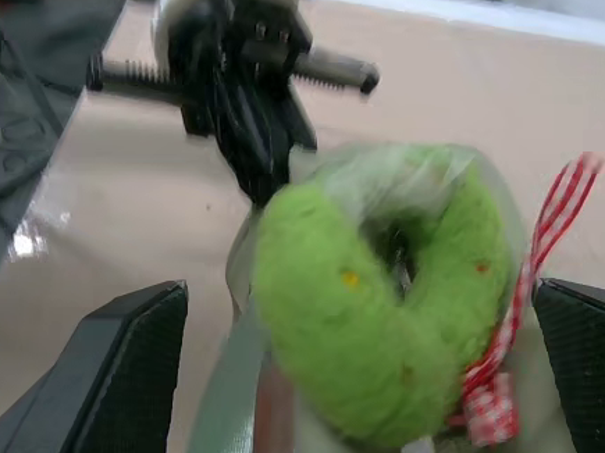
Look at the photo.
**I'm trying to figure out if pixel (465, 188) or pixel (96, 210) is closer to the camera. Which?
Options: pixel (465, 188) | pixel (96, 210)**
pixel (465, 188)

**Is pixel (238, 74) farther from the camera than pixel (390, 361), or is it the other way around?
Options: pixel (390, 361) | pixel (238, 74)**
pixel (238, 74)

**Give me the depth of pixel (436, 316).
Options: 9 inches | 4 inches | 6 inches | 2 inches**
4 inches

